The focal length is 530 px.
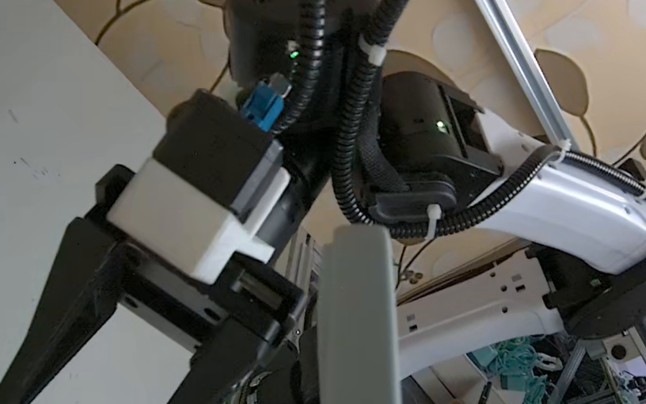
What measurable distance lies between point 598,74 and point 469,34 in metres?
0.178

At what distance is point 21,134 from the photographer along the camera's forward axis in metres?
0.508

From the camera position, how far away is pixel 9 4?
566mm

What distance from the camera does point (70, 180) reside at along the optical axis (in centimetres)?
52.9

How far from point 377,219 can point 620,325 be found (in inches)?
10.67

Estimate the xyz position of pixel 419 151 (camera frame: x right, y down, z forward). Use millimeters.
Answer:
(57, -27, 303)

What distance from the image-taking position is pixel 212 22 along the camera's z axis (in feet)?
2.258

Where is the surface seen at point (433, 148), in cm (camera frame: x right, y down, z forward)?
(6.6, -2.9, 30.5)

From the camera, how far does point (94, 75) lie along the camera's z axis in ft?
2.037

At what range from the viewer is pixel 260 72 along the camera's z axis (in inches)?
9.70

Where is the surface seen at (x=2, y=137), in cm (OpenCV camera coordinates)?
(-28.1, -5.3, 49.2)

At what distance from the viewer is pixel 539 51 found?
65.5 centimetres

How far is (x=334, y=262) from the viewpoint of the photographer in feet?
0.276

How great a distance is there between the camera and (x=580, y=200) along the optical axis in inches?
14.59
